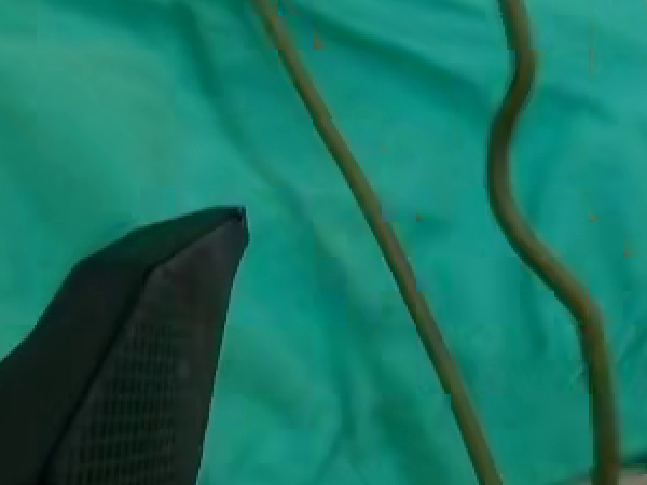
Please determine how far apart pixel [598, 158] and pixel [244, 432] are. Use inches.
5.7
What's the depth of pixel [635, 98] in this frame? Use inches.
11.9
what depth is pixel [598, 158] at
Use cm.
27.0
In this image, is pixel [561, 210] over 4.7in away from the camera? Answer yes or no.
Yes.
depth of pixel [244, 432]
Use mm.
199
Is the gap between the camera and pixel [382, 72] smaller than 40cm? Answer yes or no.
Yes.
